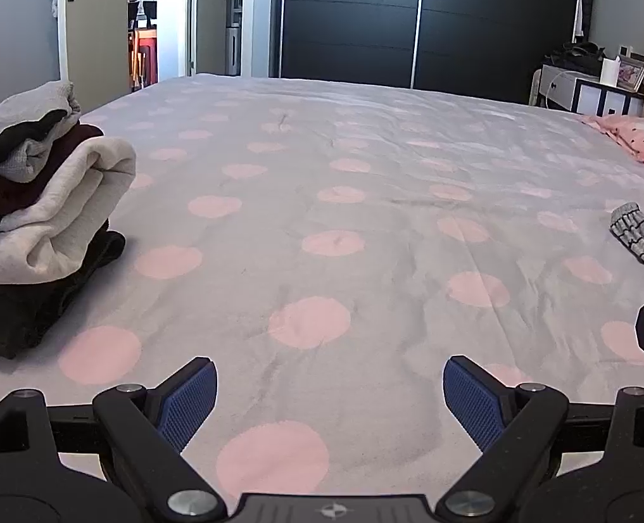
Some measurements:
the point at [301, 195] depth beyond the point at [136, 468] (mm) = 610
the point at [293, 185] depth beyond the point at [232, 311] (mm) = 279
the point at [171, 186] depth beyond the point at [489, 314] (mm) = 236
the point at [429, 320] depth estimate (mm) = 438
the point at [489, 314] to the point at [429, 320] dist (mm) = 66
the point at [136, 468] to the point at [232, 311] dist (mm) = 366
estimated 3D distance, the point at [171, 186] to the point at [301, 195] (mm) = 199
